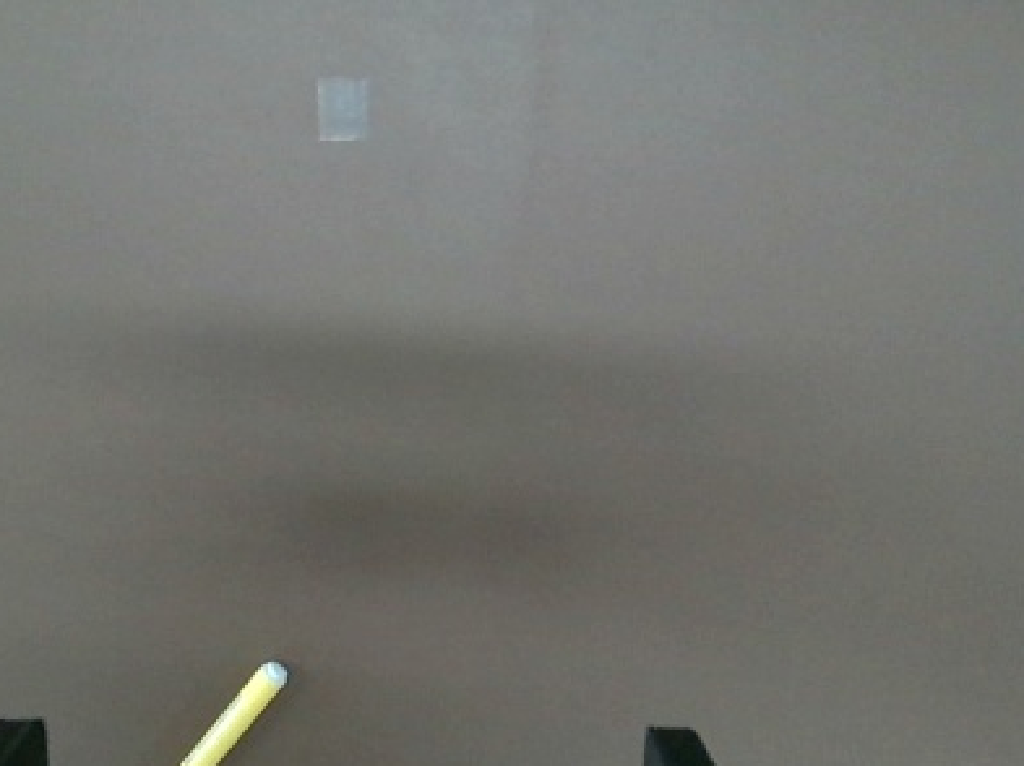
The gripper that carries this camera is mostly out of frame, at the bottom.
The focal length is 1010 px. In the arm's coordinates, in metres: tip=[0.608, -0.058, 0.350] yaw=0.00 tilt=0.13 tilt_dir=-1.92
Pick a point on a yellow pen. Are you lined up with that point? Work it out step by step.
Yellow pen: pixel (267, 681)
Going straight down, the gripper lands at: (422, 340)
Error right in the picture ≈ -0.087 m
Error up in the picture ≈ -0.182 m
Picture right, in the arm's axes = (cos(yaw), sin(yaw)) = (cos(0.00), sin(0.00)) = (1.000, 0.000)
Picture up, in the arm's axes = (-sin(yaw), cos(yaw)) = (0.000, 1.000)
Move = error right × picture right + error up × picture up = -0.087 × (1.000, 0.000) + (-0.182) × (0.000, 1.000) = (-0.087, -0.182) m
New position = tip + move = (0.608, -0.058) + (-0.087, -0.182) = (0.521, -0.240) m
Length of the move = √((-0.087)² + (-0.182)²) = 0.202 m
Lined up (within 0.02 m)? 0.202 ≥ 0.02, so no
